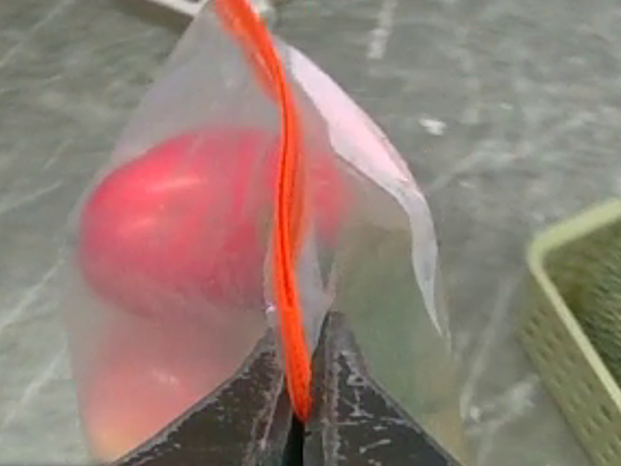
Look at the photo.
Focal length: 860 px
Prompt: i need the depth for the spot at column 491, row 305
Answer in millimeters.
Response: Approximately 490 mm.

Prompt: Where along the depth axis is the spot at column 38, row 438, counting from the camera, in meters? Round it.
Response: Approximately 0.45 m.

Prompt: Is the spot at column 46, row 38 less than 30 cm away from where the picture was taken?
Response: No.

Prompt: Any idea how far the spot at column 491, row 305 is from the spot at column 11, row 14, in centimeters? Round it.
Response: Approximately 37 cm.

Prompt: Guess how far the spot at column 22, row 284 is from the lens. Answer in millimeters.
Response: Approximately 487 mm.

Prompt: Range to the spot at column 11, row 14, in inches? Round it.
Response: Approximately 23 in.

